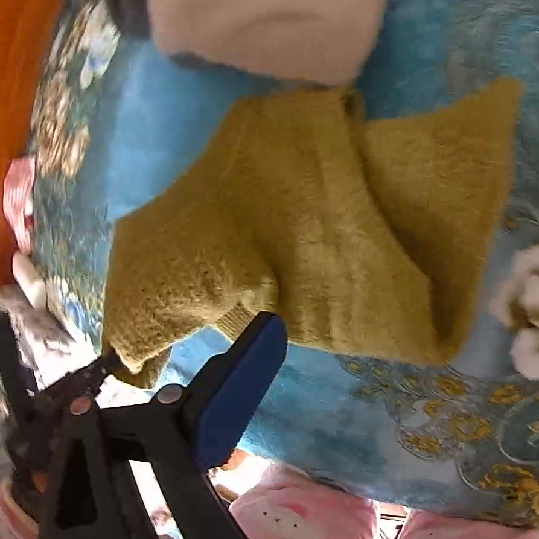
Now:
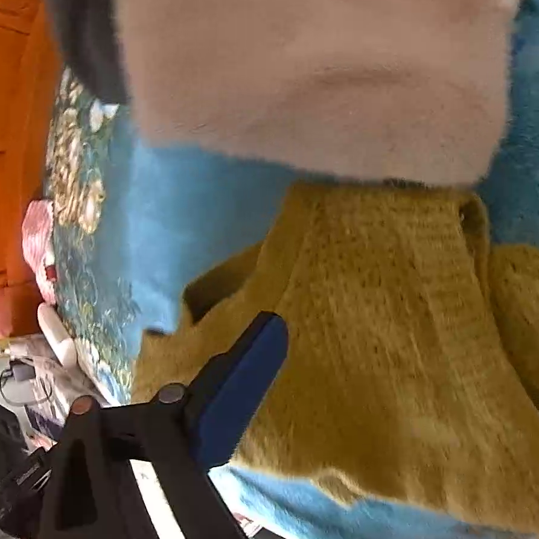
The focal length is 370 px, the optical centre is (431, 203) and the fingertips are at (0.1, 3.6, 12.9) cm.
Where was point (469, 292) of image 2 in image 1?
[343, 144]
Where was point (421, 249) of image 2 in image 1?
[315, 121]
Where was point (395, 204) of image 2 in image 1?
[301, 98]
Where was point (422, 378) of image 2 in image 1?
[312, 210]
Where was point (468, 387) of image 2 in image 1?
[343, 214]
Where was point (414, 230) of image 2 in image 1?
[311, 110]
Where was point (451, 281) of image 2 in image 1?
[333, 139]
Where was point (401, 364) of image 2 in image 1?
[300, 201]
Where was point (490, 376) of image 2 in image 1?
[356, 201]
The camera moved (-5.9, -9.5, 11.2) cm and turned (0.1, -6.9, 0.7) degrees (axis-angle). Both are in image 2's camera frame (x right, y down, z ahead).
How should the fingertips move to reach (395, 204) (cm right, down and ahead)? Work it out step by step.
Match in image 1: (301, 98)
Lens distortion: too large to triangulate
Depth by eye: about 19.2 cm
Right of the camera = (x - centre x) * depth / focal length = (395 - 431) * 19.2 / 370 = -1.9 cm
Down from the camera = (y - centre y) * depth / focal length = (204 - 203) * 19.2 / 370 = 0.1 cm
From the fingertips = (right, down, depth) - fingertips = (-1.9, 0.1, 19.2) - (0.1, 3.6, 12.9) = (-2.0, -3.5, 6.3) cm
Between the fingers? no
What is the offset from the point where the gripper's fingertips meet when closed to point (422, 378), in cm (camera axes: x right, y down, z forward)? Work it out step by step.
Match in image 1: (312, 210)
Lens distortion: too large to triangulate
Depth by eye: about 17.0 cm
Right of the camera: about -0.5 cm
Down from the camera: about 8.7 cm
From the fingertips = (right, down, depth) - fingertips = (-0.5, 8.7, 17.0) - (0.1, 3.6, 12.9) = (-0.6, 5.1, 4.1) cm
Between the fingers? no
